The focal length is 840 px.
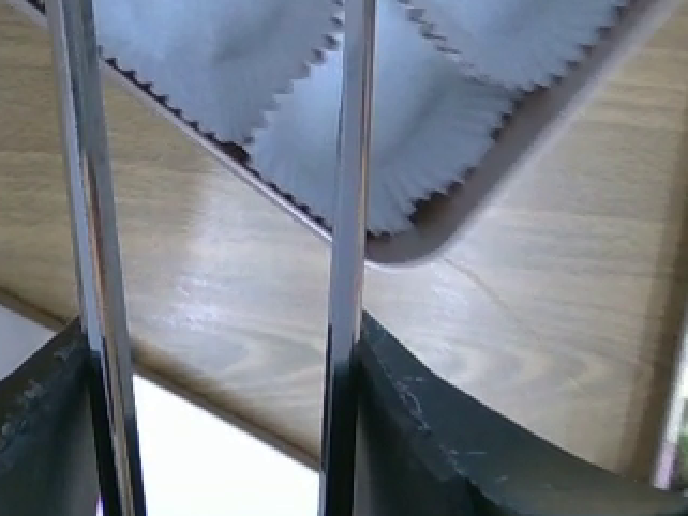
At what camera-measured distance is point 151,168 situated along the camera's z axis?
25.4cm

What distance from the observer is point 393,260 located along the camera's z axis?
0.742ft

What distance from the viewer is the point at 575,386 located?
31.4 centimetres

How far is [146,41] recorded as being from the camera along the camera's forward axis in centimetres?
23.4

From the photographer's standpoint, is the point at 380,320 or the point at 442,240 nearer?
the point at 442,240

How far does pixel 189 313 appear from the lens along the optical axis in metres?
0.273

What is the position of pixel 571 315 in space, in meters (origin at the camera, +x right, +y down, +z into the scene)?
(0.078, 0.020, 0.304)

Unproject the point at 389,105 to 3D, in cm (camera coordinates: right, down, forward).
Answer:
(1.3, -4.6, 25.6)

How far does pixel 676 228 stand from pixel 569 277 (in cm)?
4.0

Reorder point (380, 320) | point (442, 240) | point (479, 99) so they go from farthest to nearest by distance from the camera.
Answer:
point (380, 320) → point (479, 99) → point (442, 240)

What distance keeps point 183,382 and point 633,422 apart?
0.167 metres

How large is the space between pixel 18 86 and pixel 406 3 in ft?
0.376

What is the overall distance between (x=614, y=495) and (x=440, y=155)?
18.0 cm

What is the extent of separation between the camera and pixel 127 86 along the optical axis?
0.201 meters

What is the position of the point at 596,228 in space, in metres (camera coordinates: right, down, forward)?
(0.084, -0.010, 0.294)

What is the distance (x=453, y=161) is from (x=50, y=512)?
0.559 feet

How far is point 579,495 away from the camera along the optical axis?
0.074 metres

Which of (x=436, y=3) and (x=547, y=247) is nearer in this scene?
(x=436, y=3)

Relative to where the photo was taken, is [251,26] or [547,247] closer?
[251,26]

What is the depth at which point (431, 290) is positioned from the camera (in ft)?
0.947

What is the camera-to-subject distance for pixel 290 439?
11.74 inches

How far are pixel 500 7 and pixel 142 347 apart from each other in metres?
0.155

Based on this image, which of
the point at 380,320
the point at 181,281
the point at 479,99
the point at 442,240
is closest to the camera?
the point at 442,240
